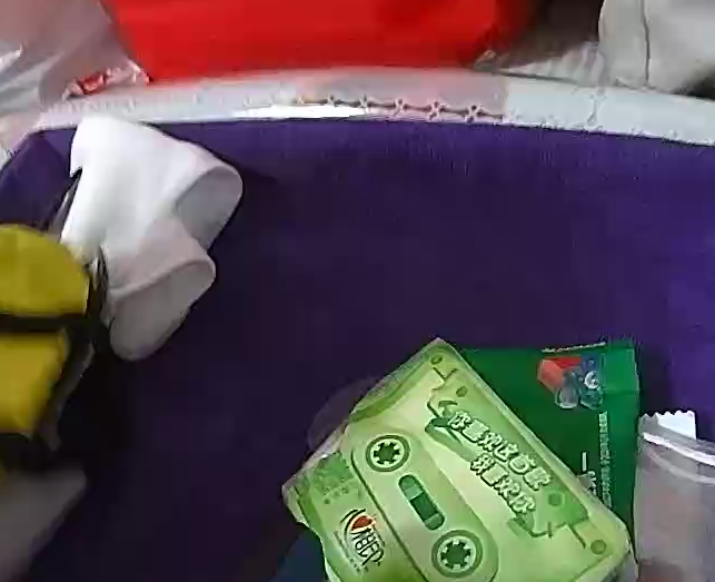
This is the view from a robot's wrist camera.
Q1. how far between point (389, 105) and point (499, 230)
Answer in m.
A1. Around 0.064 m.

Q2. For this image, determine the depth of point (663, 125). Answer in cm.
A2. Around 19.8 cm.

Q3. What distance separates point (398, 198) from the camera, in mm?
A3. Around 232 mm.

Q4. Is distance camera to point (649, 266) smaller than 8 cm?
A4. No.

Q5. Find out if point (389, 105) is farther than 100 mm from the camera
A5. Yes.

